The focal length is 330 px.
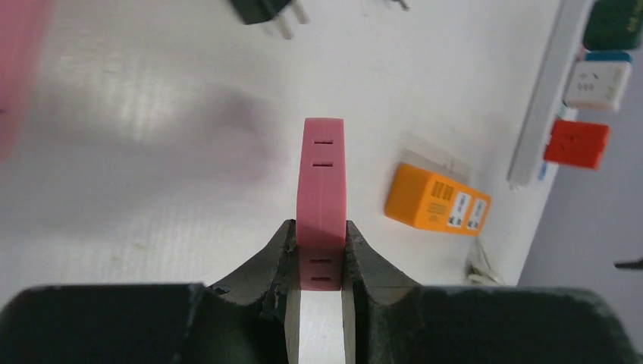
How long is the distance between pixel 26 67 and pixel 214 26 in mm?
75

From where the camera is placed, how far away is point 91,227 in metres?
0.14

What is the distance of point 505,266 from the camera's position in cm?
55.1

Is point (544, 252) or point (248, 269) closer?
point (248, 269)

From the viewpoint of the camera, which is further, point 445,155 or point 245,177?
point 445,155

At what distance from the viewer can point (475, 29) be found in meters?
0.31

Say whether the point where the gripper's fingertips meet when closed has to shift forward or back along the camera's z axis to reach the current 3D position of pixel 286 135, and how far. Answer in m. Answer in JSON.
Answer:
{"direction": "forward", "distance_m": 0.049}

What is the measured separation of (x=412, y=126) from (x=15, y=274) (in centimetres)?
26.2

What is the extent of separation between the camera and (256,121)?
0.18 m

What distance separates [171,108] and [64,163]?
0.157 feet

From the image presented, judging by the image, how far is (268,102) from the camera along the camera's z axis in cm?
18.5

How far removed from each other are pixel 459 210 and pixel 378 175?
103 mm

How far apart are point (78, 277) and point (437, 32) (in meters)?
0.29

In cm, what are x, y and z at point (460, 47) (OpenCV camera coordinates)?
(12.4, -12.7, 30.4)

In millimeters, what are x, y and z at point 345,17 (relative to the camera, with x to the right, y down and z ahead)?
(12, -105, 206)

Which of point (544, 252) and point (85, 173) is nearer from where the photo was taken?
point (85, 173)

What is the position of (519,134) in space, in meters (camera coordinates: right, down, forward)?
(0.270, -0.070, 0.457)

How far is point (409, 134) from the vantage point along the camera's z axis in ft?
0.92

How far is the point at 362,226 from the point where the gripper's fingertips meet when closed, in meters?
0.12

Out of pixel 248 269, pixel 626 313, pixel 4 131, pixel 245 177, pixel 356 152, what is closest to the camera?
pixel 248 269

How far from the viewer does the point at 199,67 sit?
0.16 m

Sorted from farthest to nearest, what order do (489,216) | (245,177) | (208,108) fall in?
1. (489,216)
2. (245,177)
3. (208,108)

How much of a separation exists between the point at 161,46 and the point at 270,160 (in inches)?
3.14

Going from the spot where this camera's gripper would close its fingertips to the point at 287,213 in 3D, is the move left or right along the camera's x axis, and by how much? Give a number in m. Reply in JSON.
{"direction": "left", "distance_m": 0.024}

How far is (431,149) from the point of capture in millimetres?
310

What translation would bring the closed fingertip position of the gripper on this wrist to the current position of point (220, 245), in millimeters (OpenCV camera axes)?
(-59, 16, 36)

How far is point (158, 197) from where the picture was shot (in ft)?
0.52
